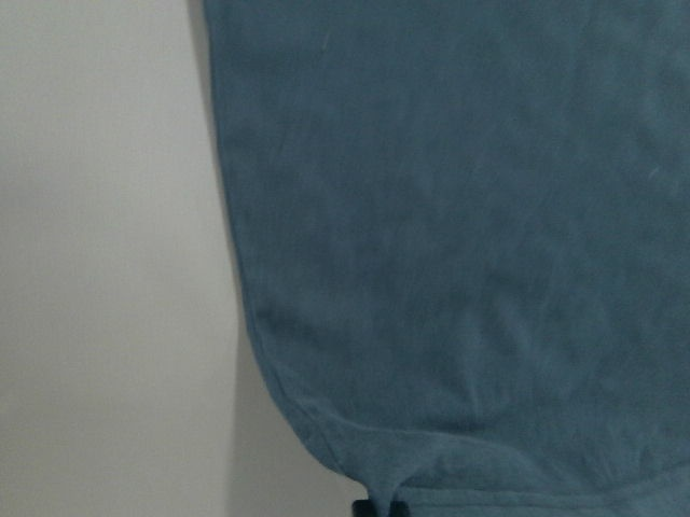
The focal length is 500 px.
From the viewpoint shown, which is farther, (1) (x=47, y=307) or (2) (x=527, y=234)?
(2) (x=527, y=234)

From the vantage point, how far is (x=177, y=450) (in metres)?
0.226

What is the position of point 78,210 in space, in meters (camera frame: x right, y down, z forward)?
(-0.123, -0.023, 0.230)

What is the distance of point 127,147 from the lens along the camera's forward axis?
24.1 cm

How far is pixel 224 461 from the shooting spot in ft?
0.755

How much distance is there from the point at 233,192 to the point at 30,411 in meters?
0.133

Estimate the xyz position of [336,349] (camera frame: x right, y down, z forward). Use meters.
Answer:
(-0.004, 0.045, 0.255)

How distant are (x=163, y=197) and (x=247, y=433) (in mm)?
118

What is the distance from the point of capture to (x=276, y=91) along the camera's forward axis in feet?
0.860

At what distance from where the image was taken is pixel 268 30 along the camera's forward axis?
26.0 centimetres

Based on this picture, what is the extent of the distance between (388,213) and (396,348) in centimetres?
7.1

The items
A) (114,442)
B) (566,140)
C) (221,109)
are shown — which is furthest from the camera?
(566,140)

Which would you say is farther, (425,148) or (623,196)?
(623,196)

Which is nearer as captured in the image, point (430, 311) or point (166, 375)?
point (166, 375)

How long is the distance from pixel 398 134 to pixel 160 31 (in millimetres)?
132

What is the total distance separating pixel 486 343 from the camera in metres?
0.270

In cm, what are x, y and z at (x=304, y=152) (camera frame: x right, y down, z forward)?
(-2.1, -5.7, 26.3)

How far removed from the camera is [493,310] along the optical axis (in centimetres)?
27.4

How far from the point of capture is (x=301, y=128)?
0.867 ft

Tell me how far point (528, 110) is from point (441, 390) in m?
0.168

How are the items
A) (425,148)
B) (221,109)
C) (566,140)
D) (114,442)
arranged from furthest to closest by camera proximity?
(566,140), (425,148), (221,109), (114,442)

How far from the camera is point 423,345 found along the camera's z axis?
0.263 meters

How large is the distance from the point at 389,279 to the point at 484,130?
10.3cm
